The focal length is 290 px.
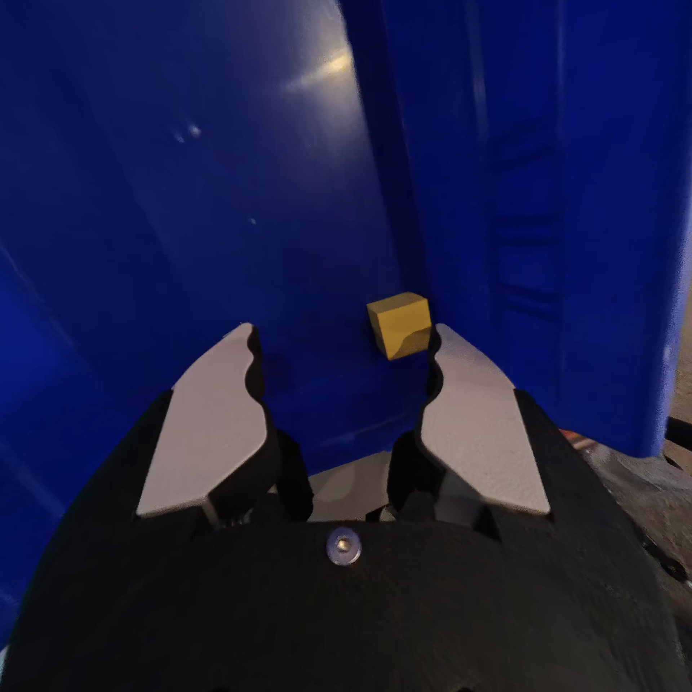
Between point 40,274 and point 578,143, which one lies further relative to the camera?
point 40,274

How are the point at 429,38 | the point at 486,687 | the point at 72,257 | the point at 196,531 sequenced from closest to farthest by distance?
the point at 486,687 < the point at 196,531 < the point at 429,38 < the point at 72,257

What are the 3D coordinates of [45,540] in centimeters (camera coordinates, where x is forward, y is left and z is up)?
(11.1, 11.5, -7.4)

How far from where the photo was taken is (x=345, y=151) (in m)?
0.132

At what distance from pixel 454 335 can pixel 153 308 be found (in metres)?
0.141

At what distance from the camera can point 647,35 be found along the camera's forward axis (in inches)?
2.08

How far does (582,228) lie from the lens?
0.075 metres

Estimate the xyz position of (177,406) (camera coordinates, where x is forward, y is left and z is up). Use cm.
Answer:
(8.2, 4.8, -1.7)

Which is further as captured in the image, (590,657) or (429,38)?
(429,38)

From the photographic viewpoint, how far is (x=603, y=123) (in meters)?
0.064

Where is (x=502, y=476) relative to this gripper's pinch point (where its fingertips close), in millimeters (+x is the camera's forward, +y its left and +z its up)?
(-80, -35, -38)

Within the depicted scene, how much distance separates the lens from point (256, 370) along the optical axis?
0.100 meters

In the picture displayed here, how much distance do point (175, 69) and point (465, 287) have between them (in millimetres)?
147

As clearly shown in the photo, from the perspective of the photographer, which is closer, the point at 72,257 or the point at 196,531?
the point at 196,531

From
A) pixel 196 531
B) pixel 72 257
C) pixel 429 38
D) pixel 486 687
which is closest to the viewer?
pixel 486 687

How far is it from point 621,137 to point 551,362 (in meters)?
0.065

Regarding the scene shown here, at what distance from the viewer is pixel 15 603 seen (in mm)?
100

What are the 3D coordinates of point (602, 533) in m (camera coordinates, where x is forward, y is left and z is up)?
(0.054, -0.048, -0.035)

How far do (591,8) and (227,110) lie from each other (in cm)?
12.0

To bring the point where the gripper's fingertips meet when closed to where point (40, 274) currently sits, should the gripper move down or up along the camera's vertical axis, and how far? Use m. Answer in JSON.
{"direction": "up", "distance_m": 0.022}

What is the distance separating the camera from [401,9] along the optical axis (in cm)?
10.7

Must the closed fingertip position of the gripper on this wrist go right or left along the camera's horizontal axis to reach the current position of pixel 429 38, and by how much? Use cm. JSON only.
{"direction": "right", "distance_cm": 2.9}

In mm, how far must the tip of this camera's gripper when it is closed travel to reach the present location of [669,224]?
109

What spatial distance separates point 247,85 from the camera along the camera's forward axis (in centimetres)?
11.9

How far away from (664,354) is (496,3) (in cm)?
9.8

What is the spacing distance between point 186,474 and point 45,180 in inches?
5.59

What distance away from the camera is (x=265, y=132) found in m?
0.125
